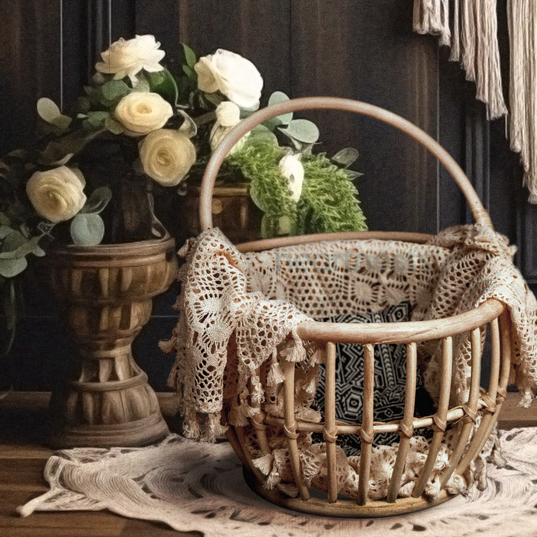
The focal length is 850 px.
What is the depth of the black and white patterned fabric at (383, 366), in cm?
178.0
